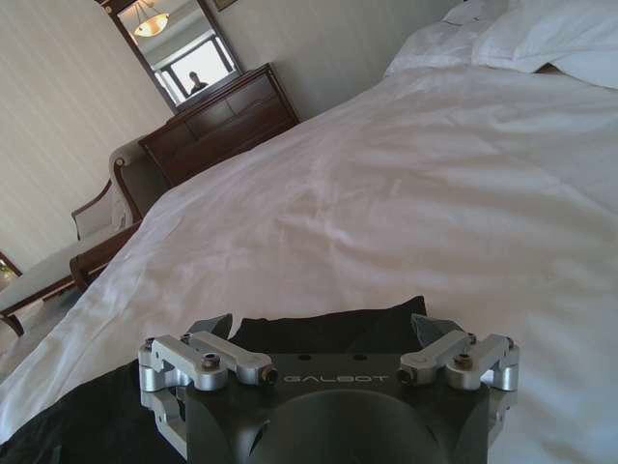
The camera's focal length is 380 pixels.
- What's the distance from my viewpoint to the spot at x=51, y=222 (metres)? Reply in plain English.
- 3.7m, roughly.
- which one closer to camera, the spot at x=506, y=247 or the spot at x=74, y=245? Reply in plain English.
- The closer one is the spot at x=506, y=247.
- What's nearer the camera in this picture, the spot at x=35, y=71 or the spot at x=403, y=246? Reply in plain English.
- The spot at x=403, y=246, I think.
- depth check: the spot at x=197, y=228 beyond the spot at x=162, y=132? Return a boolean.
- False
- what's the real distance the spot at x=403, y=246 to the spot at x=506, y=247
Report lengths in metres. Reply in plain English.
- Looks like 0.1m.
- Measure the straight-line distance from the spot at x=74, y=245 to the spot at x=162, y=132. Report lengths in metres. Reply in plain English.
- About 1.5m, straight-line.
